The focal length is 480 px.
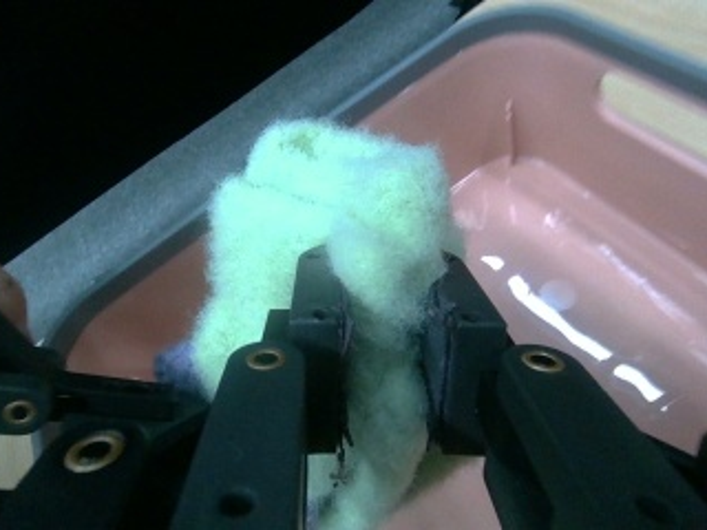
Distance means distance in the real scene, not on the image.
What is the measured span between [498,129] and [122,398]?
22.5 centimetres

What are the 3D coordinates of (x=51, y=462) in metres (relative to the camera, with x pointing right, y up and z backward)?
(-0.033, -0.022, -0.051)

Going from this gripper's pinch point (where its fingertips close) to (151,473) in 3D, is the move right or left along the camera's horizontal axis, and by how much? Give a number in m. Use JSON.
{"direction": "left", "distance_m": 0.026}

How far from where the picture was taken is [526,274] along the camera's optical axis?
0.236m

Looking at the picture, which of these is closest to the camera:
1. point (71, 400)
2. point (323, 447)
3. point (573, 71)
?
point (323, 447)

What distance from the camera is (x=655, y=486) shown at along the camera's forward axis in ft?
0.166

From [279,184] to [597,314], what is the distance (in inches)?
7.02

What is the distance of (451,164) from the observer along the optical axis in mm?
260

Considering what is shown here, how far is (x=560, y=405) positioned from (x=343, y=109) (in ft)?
0.566

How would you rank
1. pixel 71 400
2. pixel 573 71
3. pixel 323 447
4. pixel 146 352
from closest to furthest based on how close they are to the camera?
pixel 323 447 → pixel 71 400 → pixel 573 71 → pixel 146 352

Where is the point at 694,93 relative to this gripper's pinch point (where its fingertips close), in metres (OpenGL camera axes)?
(0.112, 0.064, -0.054)

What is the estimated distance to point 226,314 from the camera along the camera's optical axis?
93mm

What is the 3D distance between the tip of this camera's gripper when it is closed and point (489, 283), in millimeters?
142

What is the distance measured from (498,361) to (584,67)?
0.175m

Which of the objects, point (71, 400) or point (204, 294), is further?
point (204, 294)

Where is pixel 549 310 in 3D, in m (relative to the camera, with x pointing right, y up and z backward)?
(0.089, -0.021, -0.225)

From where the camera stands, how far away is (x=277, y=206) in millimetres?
91

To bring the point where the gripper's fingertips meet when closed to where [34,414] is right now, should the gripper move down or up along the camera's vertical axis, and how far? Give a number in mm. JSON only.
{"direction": "down", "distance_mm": 23}

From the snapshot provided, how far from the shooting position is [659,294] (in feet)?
0.700

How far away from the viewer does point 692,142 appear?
0.632 ft

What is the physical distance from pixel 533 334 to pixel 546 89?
0.112 metres

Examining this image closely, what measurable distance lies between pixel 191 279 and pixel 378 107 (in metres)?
0.116

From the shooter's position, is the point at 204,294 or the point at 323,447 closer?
the point at 323,447

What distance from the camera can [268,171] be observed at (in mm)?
93

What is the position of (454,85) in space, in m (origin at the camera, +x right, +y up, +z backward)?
(0.046, 0.084, -0.225)

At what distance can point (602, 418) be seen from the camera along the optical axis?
60mm

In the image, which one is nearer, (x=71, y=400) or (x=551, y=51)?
(x=71, y=400)
